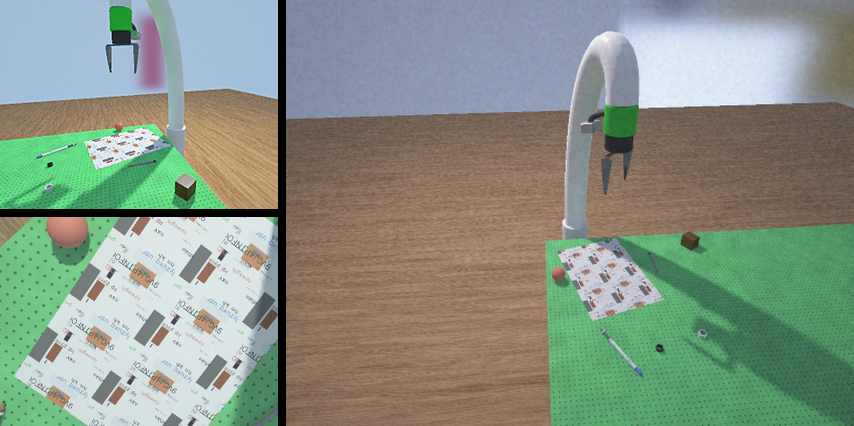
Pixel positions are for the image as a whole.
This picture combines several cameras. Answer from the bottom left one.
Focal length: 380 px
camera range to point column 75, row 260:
16.3 inches
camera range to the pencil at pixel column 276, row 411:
16.1 inches
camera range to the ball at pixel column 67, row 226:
14.6 inches
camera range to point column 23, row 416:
17.7 inches
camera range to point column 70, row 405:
17.4 inches
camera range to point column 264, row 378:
16.2 inches
